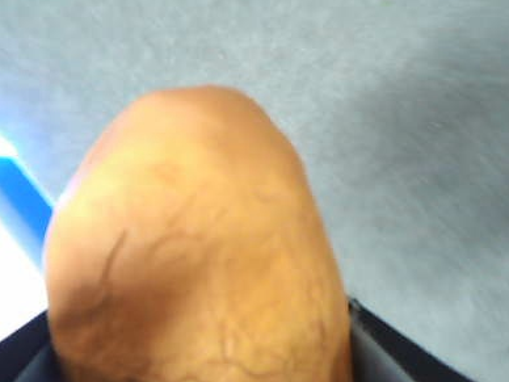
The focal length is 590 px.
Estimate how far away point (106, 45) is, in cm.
27.0
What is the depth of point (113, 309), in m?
0.091
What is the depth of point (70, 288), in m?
0.094
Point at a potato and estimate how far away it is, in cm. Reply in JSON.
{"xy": [200, 327], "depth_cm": 8.8}
